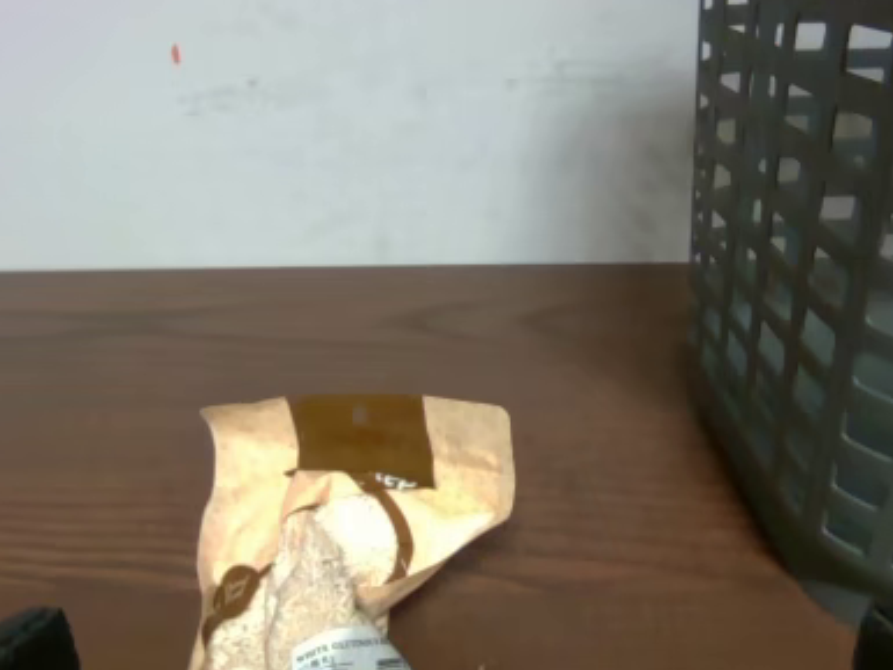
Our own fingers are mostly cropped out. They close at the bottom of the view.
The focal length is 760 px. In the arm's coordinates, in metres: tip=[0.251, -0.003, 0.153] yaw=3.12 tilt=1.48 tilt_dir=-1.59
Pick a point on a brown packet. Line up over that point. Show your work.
Brown packet: at (362, 478)
Where the gripper would land: below the image
Offset right in the image: about -0.033 m
Offset up in the image: about 0.199 m
Image right, in the arm's axes = (cos(yaw), sin(yaw)) = (cos(3.12), sin(3.12)) = (-1.000, 0.022)
Image up, in the arm's axes = (-sin(yaw), cos(yaw)) = (-0.022, -1.000)
Move = offset right * image right + offset up * image up = -0.033 * (-1.000, 0.022) + 0.199 * (-0.022, -1.000) = (0.029, -0.200) m
New position = tip + move = (0.251, -0.003) + (0.029, -0.200) = (0.280, -0.203) m
Length of the move = sqrt(0.029^2 + (-0.200)^2) = 0.202 m
Lined up already (within 0.02 m)? 0.202 >= 0.02, so no
